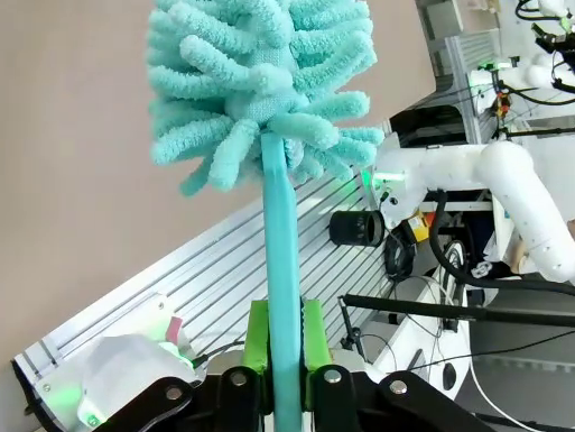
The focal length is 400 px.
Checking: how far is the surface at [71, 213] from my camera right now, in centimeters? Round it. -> Its depth is about 36 centimeters.
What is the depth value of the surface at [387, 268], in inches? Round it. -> Roughly 45 inches from the viewpoint.
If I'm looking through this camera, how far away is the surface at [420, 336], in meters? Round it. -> I'd estimate 1.12 meters.
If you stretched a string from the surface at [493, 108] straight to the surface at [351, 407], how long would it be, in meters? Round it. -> Roughly 2.64 meters in a straight line.
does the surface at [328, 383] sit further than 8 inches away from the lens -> nope
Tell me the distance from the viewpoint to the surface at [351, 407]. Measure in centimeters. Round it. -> Around 9 centimeters.
